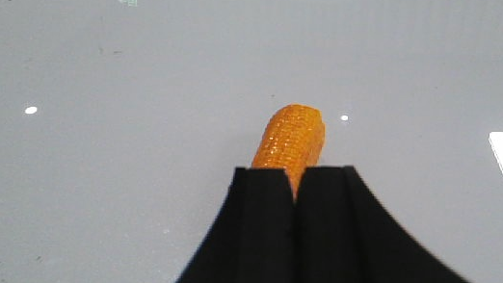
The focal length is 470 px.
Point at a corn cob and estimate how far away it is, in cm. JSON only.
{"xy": [294, 136], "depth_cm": 32.7}
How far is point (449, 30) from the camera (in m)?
0.58
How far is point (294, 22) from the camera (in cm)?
59.9
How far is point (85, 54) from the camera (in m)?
0.53
